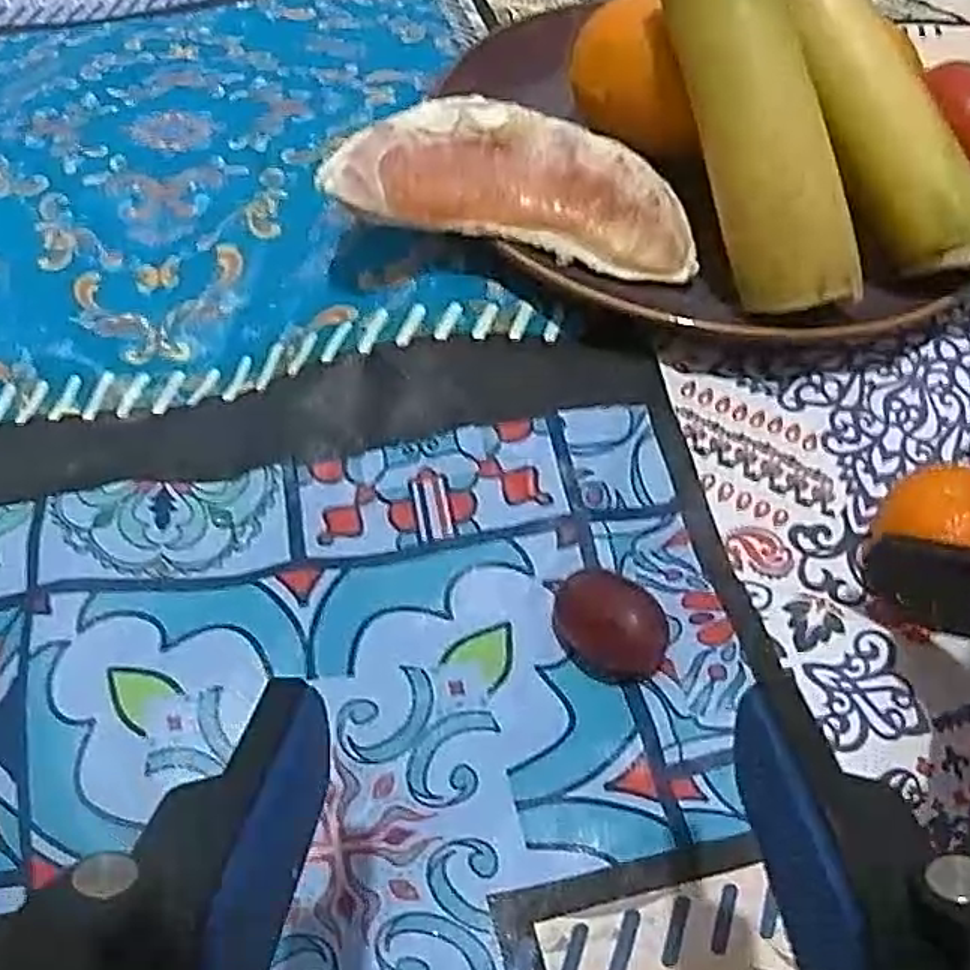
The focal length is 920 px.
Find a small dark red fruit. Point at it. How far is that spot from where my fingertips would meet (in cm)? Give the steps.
Where the fingertips would meet: at (535, 705), depth ≈ 13.1 cm
Small dark red fruit: at (604, 618), depth ≈ 19.2 cm
Forward = object depth − fingertip depth = 19.2 − 13.1 = 6.1 cm
Right of the fingertips ≈ 1.4 cm
Down from the fingertips ≈ -0.2 cm
Total distance = √(forward² + right² + down²) = √(6.1² + 1.4² + (-0.2)²) = 6.3 cm
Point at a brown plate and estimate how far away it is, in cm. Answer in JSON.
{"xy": [520, 62], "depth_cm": 31.5}
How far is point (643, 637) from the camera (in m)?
0.190
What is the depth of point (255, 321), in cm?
25.4
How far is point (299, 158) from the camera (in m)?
0.287
